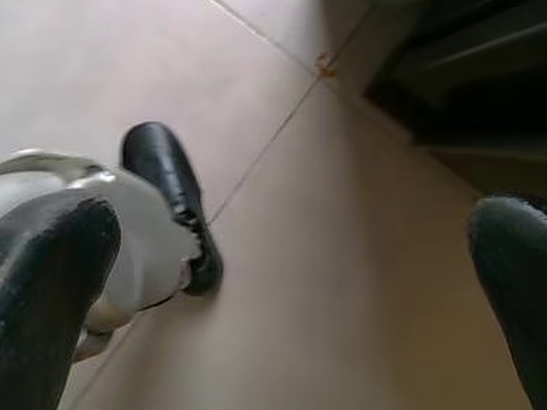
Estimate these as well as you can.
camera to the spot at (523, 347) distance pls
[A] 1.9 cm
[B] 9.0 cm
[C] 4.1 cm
B

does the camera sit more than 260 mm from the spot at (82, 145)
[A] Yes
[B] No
A

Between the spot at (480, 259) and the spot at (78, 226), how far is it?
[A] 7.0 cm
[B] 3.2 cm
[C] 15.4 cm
A

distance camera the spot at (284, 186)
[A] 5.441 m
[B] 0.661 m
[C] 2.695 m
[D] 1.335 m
B

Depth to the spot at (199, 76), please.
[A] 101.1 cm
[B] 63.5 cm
B

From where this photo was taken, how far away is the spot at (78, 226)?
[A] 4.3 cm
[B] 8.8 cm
B

